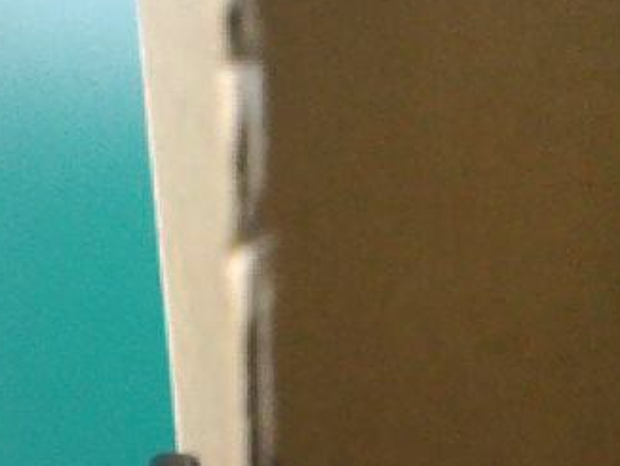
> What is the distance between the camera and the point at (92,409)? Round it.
40 centimeters.
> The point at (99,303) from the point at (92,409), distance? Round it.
5 centimeters.
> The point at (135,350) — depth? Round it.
37 centimeters.
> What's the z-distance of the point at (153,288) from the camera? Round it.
36 centimeters.
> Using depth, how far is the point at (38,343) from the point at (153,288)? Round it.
8 centimeters.
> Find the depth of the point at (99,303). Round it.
38 centimeters.
